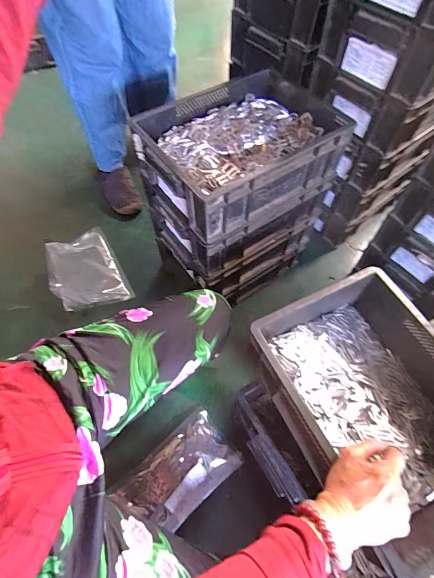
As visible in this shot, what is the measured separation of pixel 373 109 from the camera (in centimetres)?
66.8

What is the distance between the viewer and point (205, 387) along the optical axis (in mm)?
771

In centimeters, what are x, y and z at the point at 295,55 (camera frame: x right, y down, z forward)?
(18.9, -56.1, 76.5)

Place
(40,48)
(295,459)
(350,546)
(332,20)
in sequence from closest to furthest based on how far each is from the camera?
(350,546), (295,459), (332,20), (40,48)

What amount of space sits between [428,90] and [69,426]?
0.838 m

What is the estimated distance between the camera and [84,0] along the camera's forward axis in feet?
2.294

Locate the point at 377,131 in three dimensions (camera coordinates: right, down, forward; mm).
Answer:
(349, -342, 694)

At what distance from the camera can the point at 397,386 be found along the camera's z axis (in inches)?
20.93

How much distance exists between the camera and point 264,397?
2.093 ft

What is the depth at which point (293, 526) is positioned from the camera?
0.318 metres

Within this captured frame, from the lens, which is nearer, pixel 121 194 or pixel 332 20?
pixel 332 20

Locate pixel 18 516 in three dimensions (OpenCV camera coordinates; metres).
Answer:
(-0.205, 0.235, 0.329)

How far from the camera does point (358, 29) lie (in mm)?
619

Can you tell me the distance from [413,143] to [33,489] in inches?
37.37

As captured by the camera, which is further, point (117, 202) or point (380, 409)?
point (117, 202)

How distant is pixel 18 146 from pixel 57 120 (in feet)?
0.653

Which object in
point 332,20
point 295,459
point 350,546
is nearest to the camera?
point 350,546

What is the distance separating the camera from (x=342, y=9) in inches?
24.70

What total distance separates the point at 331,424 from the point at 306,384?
68mm

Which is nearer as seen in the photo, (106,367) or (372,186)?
(106,367)

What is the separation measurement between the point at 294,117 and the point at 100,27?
1.691ft

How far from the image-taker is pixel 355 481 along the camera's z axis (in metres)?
0.345

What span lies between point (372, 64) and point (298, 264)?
19.60 inches
